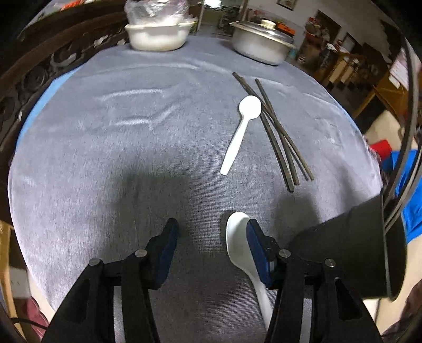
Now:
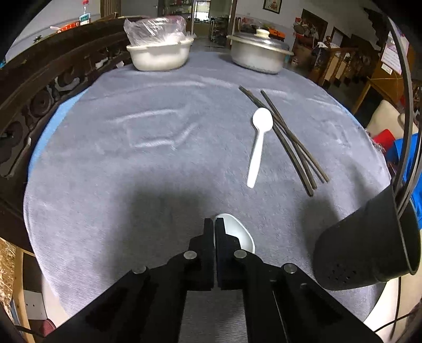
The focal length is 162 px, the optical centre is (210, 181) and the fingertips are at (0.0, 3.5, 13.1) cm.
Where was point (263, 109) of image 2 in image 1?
[252, 97]
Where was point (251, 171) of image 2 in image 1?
[227, 158]
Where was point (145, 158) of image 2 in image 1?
[121, 136]
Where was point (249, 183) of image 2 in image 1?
[222, 170]
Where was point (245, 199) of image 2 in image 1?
[216, 186]
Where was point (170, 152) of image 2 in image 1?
[146, 132]
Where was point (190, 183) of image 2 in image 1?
[161, 165]
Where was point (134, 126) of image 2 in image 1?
[117, 104]
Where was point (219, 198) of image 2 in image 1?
[187, 182]
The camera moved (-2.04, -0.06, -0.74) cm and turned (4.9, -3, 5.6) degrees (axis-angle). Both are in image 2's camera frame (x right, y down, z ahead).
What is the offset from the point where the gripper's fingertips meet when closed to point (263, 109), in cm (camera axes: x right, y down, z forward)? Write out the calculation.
In image 1: (252, 97)
Lens distortion: too large to triangulate
Depth by eye ≈ 23.0 cm
Right of the camera ≈ 8.4 cm
Down from the camera ≈ -11.3 cm
From the fingertips = (right, down, depth) - fingertips = (8.4, -11.3, 23.0) - (0.0, 3.5, 13.1) = (8.4, -14.8, 9.9) cm
Would closing now pinch that exact spot? no
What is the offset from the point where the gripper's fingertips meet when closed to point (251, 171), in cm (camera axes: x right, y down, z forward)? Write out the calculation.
In image 1: (227, 158)
Lens distortion: small
Corrected for the turn = (227, 158) rotated by (-4.9, 3, -5.6) degrees = (234, 170)
Shift in x = 234 - 251 = -17 px
Pixels from centre = 234 - 210 = 24 px
Depth = (focal length * move right - pixels from centre * move ahead) / shift = (162 * (-2.04) - 24 * (-0.74)) / (-17) = (-330.48 - (-17.76)) / (-17) = -312.72 / (-17) = 18.4 cm
Right of the camera = (x - centre x) * depth / focal length = (251 - 210) * 18.4 / 162 = 4.7 cm
Down from the camera = (y - centre y) * depth / focal length = (171 - 181) * 18.4 / 162 = -1.1 cm
From the fingertips = (right, down, depth) - fingertips = (4.7, -1.1, 18.4) - (0.0, 3.5, 13.1) = (4.7, -4.6, 5.3) cm
Would closing now pinch that exact spot? no
